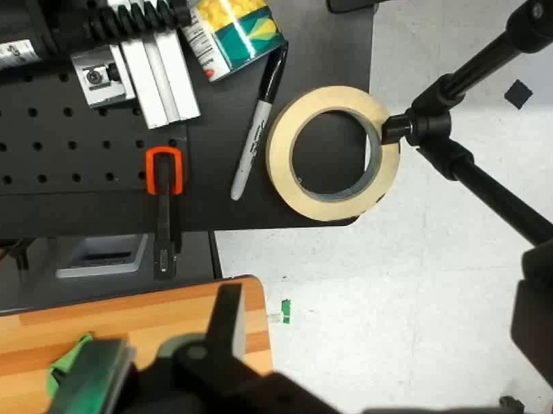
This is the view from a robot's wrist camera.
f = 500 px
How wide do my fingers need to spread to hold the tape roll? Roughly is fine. 0.10 m
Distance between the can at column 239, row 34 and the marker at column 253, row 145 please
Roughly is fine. 0.08 m
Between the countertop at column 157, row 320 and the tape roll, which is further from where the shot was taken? The countertop
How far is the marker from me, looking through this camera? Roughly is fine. 0.39 m
